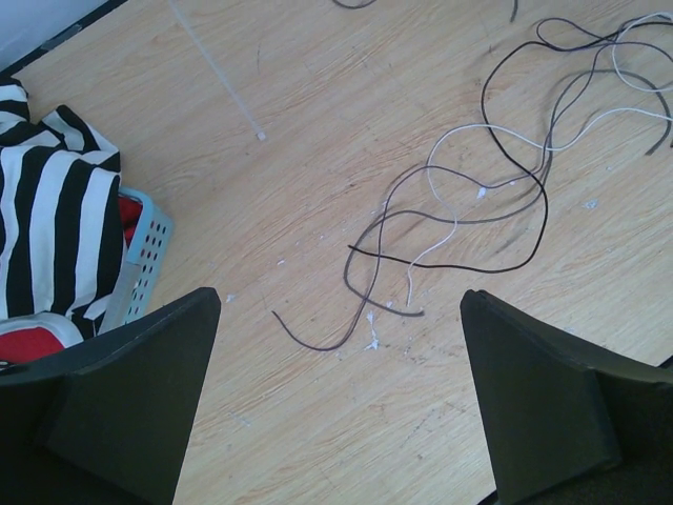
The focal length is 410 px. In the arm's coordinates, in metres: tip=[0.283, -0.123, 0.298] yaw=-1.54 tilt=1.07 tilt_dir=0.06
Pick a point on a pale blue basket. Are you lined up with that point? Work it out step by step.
Pale blue basket: at (142, 258)
Where the gripper would land if lowered vertically: (346, 325)
Gap right in the image: about -0.200 m
Gap up in the image: about 0.065 m
Image right, in the arm's axes = (cos(yaw), sin(yaw)) = (cos(-1.54), sin(-1.54)) = (0.031, -1.000)
Image up, in the arm's axes = (-sin(yaw), cos(yaw)) = (1.000, 0.031)
Move = gap right * image right + gap up * image up = -0.200 * (0.031, -1.000) + 0.065 * (1.000, 0.031) = (0.059, 0.202) m
Target = tip + move = (0.283, -0.123) + (0.059, 0.202) = (0.342, 0.079) m
Distance to move = sqrt(0.059^2 + 0.202^2) = 0.210 m
Lined up (within 0.02 m)? 0.210 >= 0.02, so no
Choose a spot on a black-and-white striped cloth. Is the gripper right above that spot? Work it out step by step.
Black-and-white striped cloth: at (53, 210)
Where the gripper would land if lowered vertically: (346, 325)
Gap right in the image: about -0.254 m
Gap up in the image: about 0.097 m
Image right, in the arm's axes = (cos(yaw), sin(yaw)) = (cos(-1.54), sin(-1.54)) = (0.031, -1.000)
Image up, in the arm's axes = (-sin(yaw), cos(yaw)) = (1.000, 0.031)
Move = gap right * image right + gap up * image up = -0.254 * (0.031, -1.000) + 0.097 * (1.000, 0.031) = (0.089, 0.257) m
Target = tip + move = (0.283, -0.123) + (0.089, 0.257) = (0.372, 0.134) m
Distance to move = sqrt(0.089^2 + 0.257^2) = 0.272 m
Lined up (within 0.02 m)? 0.272 >= 0.02, so no
